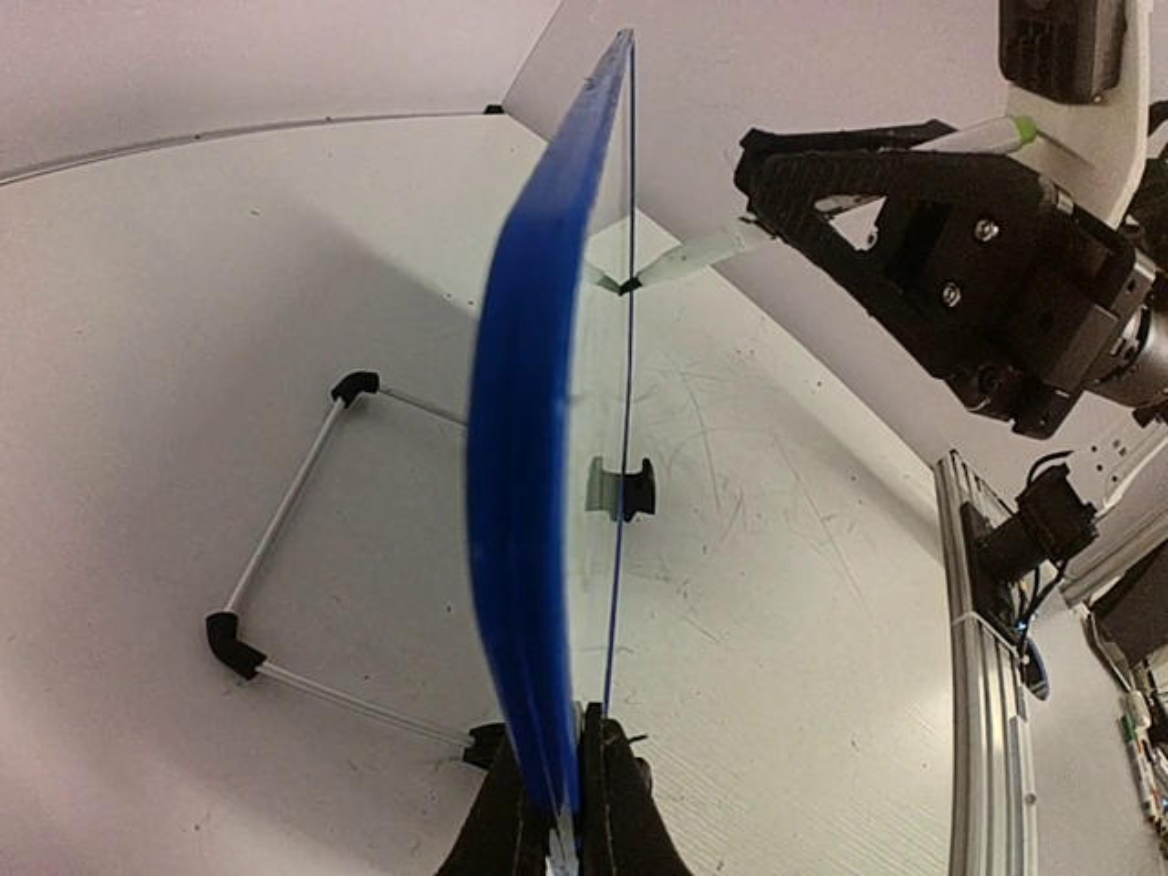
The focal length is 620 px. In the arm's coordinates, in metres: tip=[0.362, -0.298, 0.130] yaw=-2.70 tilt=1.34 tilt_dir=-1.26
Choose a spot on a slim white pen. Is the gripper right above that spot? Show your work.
Slim white pen: at (1004, 135)
Going straight down, the gripper lands at: (382, 844)
Error right in the picture ≈ 0.076 m
Error up in the picture ≈ 0.122 m
Picture right, in the arm's axes = (cos(yaw), sin(yaw)) = (cos(-2.70), sin(-2.70)) = (-0.904, -0.427)
Picture up, in the arm's axes = (-sin(yaw), cos(yaw)) = (0.427, -0.904)
Move = error right · picture right + error up · picture up = 0.076 · (-0.904, -0.427) + 0.122 · (0.427, -0.904) = (-0.017, -0.143) m
Target = tip + move = (0.362, -0.298) + (-0.017, -0.143) = (0.345, -0.441) m
Length of the move = √((-0.017)² + (-0.143)²) = 0.144 m
Lined up (within 0.02 m)? 0.144 ≥ 0.02, so no
